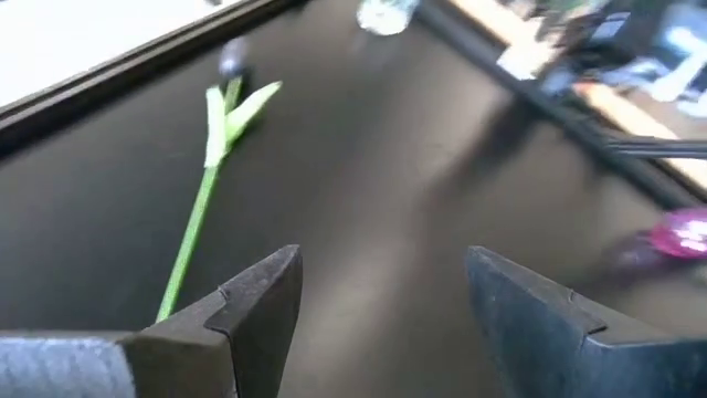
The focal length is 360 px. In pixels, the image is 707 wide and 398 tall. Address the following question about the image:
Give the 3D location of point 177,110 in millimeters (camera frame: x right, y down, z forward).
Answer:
(-182, -94, 363)

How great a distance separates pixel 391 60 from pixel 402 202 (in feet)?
0.752

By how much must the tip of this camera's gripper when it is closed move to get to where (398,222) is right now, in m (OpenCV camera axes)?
(0.035, 0.003, 0.270)

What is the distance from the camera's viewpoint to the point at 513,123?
52.0 cm

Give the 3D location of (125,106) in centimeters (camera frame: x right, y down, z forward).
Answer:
(-22.5, -9.3, 34.6)

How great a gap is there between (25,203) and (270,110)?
22.9 centimetres

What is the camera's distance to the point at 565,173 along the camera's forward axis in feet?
1.649

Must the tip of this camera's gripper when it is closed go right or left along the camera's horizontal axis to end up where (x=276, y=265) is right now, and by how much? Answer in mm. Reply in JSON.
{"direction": "left", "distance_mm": 29}

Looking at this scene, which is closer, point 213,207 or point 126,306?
point 126,306

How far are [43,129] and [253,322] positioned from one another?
1.198 ft

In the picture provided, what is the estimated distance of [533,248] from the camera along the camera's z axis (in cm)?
42.0

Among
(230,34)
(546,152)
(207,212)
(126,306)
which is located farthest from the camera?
(546,152)

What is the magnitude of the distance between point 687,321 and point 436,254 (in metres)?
0.348

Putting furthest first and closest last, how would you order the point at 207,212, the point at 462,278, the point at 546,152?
the point at 546,152 > the point at 462,278 > the point at 207,212

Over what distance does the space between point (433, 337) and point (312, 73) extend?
0.333 metres

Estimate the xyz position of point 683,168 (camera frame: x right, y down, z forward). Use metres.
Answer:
(0.529, -0.054, 0.572)

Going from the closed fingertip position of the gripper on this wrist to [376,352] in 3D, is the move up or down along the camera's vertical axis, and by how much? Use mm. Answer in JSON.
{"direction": "down", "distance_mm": 111}

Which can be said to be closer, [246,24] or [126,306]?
[126,306]

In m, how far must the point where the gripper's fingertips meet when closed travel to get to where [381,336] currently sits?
0.231

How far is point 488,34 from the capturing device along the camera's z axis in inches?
23.24

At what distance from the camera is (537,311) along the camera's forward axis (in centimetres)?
7.1

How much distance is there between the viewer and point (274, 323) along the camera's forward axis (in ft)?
0.258

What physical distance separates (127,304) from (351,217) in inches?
8.05

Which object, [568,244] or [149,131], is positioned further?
[568,244]

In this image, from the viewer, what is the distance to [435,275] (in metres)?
0.363

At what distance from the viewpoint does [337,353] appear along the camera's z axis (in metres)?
0.300

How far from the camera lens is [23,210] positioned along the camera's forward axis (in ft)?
0.914
